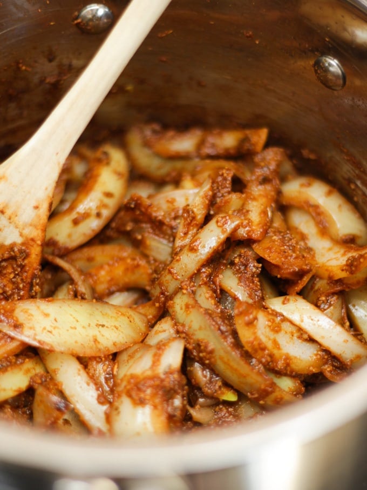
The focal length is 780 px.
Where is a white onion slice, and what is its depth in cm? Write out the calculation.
Position in the image: (223, 351)
Endpoints: (171, 300), (280, 404)
Apparent size = √((280 - 171)² + (404 - 300)²) = 151 px
Real size ≈ 5.3 cm
Distance = focal length × real size / apparent size = 780 × 5.3 / 151 = 27.4 cm
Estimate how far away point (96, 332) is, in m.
0.281
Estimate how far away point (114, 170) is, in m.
0.340
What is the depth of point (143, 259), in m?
0.324
